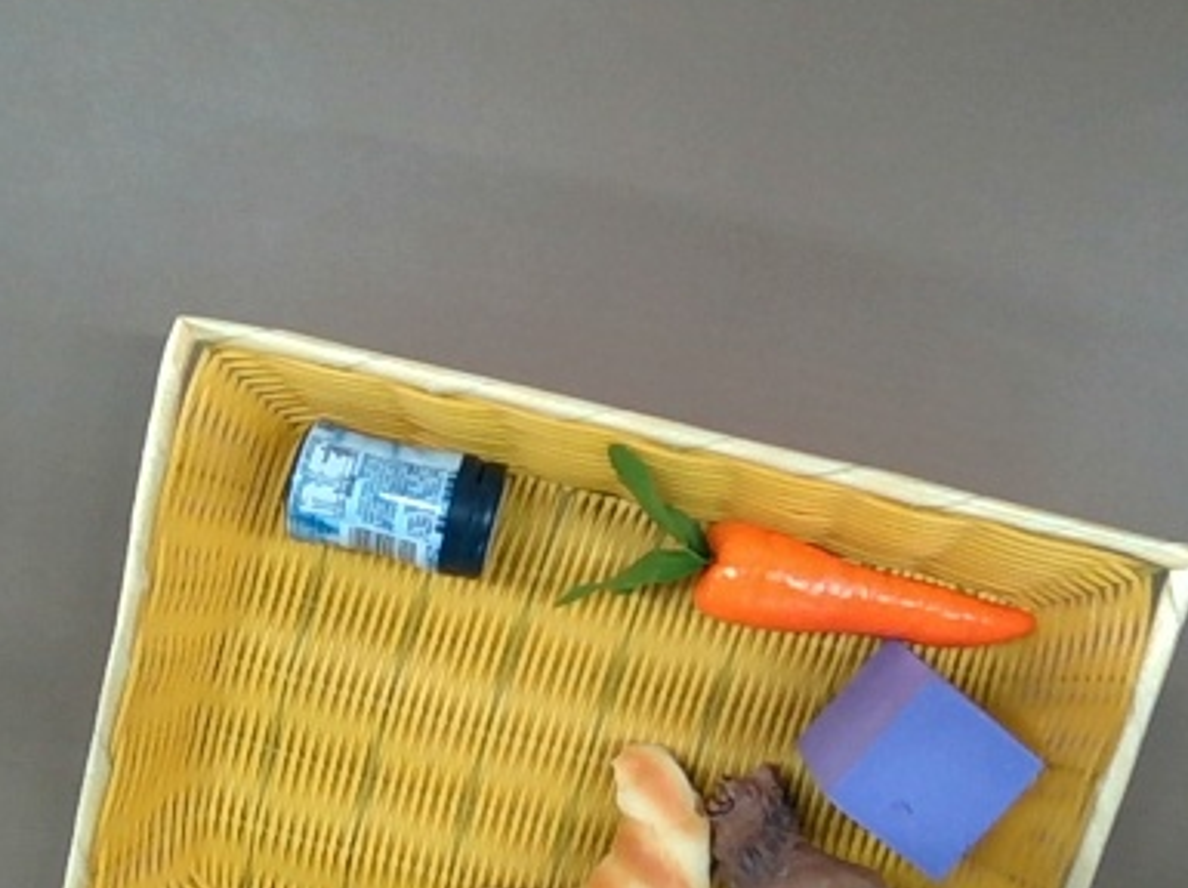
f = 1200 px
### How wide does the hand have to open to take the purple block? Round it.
about 8 cm

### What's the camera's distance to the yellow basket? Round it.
about 52 cm

